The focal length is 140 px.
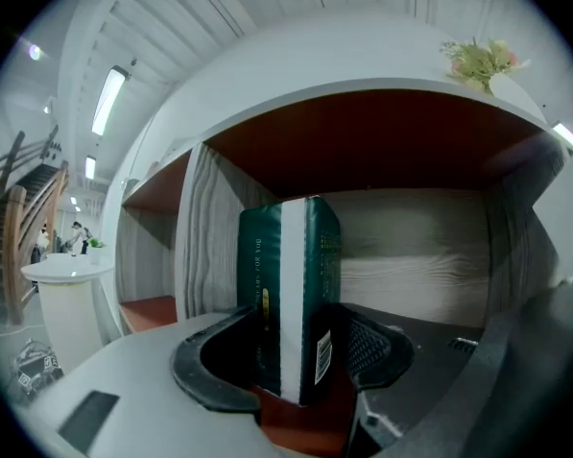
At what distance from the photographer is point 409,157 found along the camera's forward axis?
0.097 m

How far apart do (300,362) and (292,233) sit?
0.096m

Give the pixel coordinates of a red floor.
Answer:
(149,312)

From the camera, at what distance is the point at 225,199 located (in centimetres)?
11.3

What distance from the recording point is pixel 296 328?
0.080 meters

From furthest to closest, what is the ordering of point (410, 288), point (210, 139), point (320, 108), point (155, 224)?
1. point (155, 224)
2. point (410, 288)
3. point (210, 139)
4. point (320, 108)

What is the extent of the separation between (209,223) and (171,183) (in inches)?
4.50

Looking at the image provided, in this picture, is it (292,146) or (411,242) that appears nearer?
(292,146)

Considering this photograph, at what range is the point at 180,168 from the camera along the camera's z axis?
0.121 meters

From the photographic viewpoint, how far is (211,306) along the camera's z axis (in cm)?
9.2

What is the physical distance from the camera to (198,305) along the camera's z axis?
83 millimetres

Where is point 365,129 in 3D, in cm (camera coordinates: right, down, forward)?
(5.1, -6.6, 7.8)

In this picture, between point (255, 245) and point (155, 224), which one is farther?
point (155, 224)

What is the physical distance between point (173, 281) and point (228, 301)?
0.306m

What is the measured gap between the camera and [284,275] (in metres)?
0.091

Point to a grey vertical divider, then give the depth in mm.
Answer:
(207,239), 96 mm

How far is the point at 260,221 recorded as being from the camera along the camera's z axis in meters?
0.109

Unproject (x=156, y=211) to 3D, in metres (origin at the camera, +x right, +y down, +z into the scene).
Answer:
(-0.301, -0.043, 0.274)

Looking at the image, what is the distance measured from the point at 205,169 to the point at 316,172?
0.330 ft
